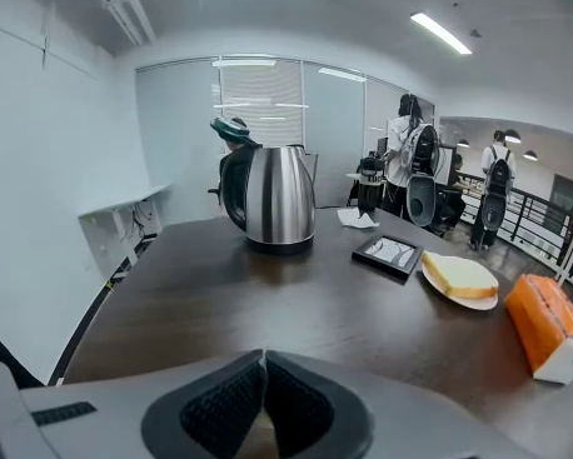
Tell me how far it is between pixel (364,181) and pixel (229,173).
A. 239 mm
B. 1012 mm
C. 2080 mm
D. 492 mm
D.
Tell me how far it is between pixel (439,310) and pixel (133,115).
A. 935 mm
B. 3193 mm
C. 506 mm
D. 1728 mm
B.
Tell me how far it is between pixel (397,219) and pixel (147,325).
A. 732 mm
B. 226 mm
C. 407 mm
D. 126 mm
A.
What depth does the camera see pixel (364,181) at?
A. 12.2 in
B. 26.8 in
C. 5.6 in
B.
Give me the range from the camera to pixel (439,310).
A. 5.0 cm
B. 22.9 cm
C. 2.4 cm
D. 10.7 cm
B.
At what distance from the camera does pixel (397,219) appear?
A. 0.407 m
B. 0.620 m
B.
